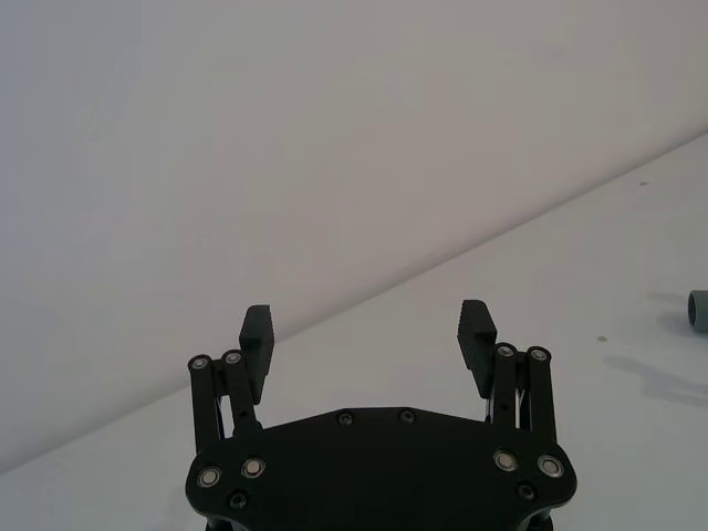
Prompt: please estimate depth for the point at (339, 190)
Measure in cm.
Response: 34.9 cm

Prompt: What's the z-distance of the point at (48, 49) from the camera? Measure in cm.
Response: 22.6 cm

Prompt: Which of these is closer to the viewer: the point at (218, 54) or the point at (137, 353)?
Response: the point at (218, 54)

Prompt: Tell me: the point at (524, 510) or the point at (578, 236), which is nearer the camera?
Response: the point at (524, 510)

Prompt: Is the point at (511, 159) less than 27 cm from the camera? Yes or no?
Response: no

